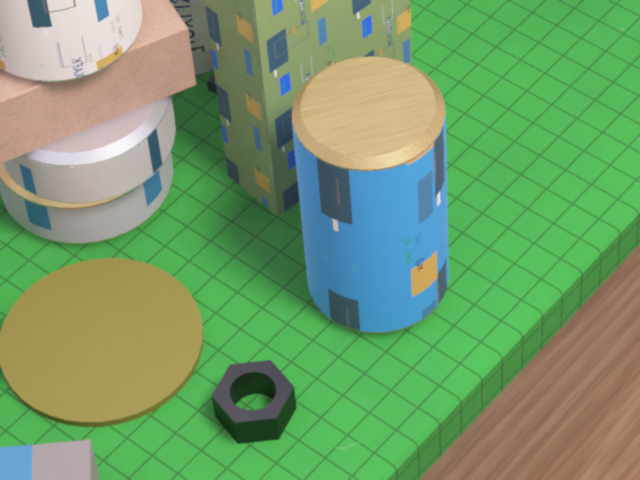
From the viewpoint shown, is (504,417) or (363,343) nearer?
(363,343)

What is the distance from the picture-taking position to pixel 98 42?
0.981m

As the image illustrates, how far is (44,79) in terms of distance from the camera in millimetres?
990

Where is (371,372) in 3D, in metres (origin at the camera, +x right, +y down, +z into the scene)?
(0.023, 0.060, 1.020)

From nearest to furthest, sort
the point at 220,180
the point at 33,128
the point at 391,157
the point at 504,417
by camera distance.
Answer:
the point at 391,157
the point at 33,128
the point at 220,180
the point at 504,417

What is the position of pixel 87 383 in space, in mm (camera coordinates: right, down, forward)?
(-106, 65, 1020)

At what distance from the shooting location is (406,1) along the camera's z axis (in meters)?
1.053

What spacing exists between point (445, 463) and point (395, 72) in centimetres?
90.4

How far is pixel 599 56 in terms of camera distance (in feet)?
3.732

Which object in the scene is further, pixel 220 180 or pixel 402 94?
pixel 220 180

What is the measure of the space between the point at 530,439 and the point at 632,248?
77.3 cm

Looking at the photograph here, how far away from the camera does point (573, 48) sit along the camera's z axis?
114.2 centimetres

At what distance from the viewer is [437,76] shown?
1.135m

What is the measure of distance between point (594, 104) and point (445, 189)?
15.8cm

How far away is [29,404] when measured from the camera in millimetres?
1014

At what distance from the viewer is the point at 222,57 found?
102.6 cm

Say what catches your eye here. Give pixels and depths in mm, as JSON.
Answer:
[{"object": "coaster", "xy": [101, 342], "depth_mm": 1034}, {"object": "nut", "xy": [251, 384], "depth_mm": 1010}]

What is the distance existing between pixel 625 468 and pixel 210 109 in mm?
797
